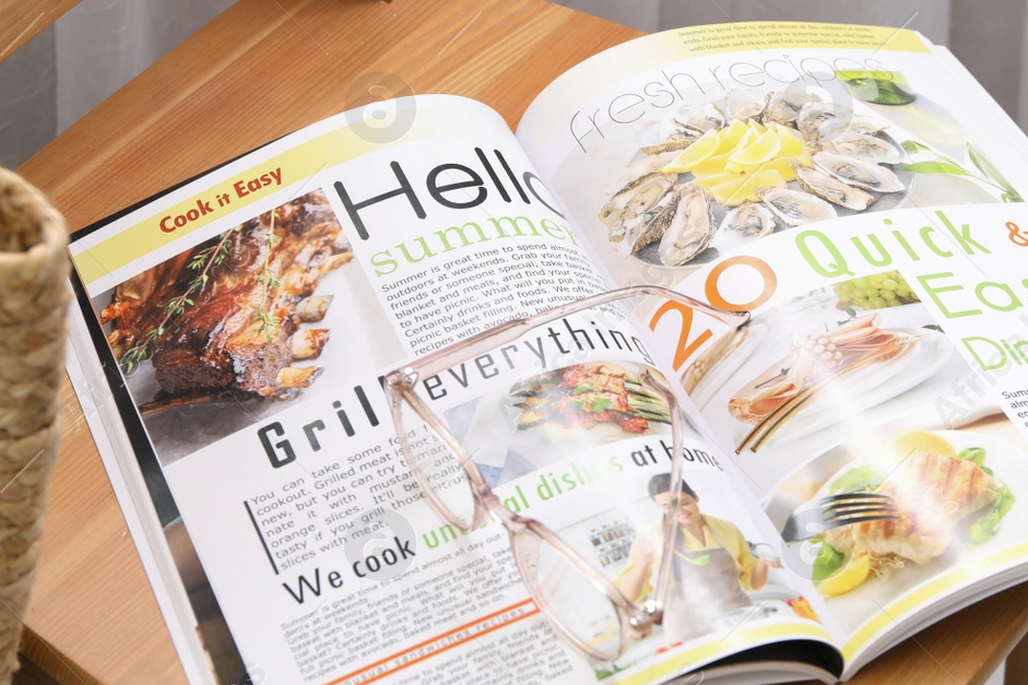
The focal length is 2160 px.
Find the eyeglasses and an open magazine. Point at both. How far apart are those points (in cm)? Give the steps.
Eyeglasses: at (529, 536), depth ≈ 74.1 cm
Open magazine: at (639, 426), depth ≈ 76.5 cm
Difference across the image ≈ 5.3 cm
Depth difference = 76.5 − 74.1 = 2.4 cm
Total distance = √(difference across the image² + depth difference²) = √(5.3² + 2.4²) = 5.8 cm
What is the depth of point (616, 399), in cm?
77.0
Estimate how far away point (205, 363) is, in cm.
81.1
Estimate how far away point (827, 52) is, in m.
0.927
